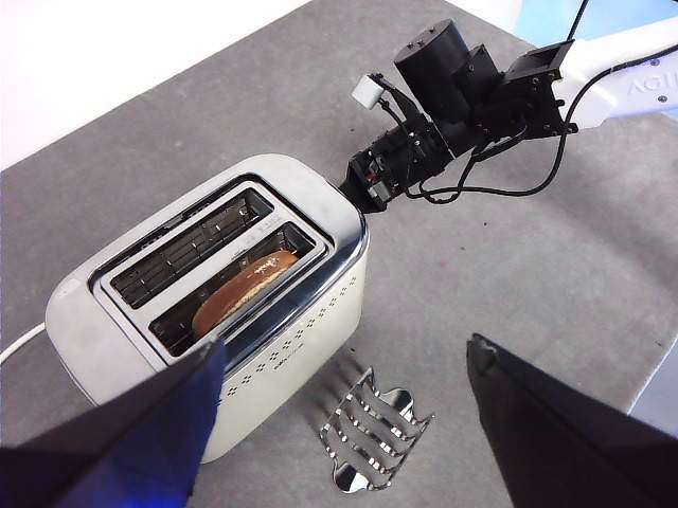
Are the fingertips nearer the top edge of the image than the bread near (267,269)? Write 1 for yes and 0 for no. 0.
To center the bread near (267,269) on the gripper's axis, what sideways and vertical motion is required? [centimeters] Left 6.4 cm / down 7.4 cm.
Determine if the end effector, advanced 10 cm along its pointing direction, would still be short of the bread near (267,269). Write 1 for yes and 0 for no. 1
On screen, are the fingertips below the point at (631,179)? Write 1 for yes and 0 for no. 1.
